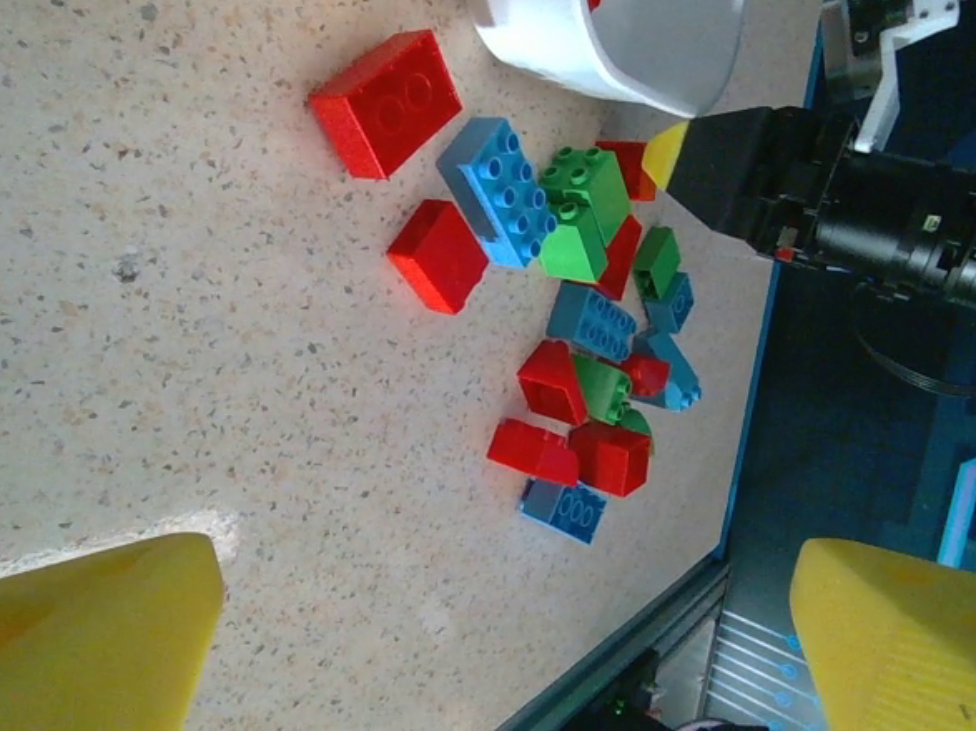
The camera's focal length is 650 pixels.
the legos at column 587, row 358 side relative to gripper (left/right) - right
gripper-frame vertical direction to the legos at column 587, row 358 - down
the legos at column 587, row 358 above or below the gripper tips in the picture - above
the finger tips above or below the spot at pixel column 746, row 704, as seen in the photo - above
